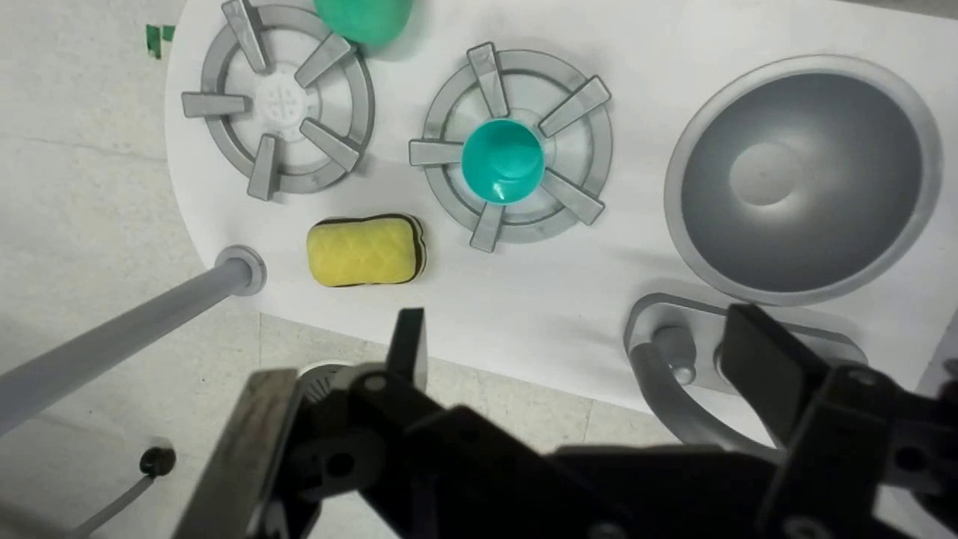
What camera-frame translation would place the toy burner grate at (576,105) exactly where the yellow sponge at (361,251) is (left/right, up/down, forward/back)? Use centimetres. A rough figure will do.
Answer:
left by 16; down by 10; forward by 4
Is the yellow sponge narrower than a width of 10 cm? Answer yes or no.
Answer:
Yes
